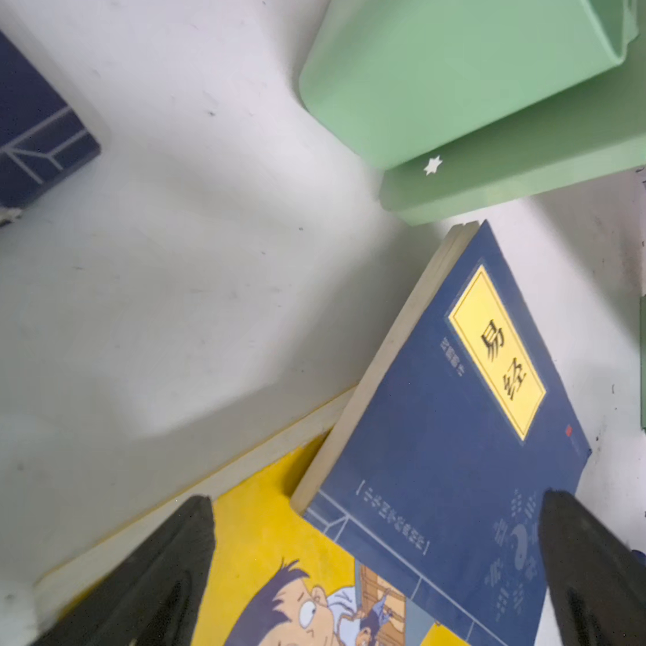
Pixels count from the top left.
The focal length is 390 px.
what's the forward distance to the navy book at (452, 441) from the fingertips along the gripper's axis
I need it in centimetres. Approximately 6.0 cm.
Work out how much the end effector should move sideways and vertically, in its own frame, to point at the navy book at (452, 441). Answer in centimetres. 3.2 cm right, 3.8 cm down.
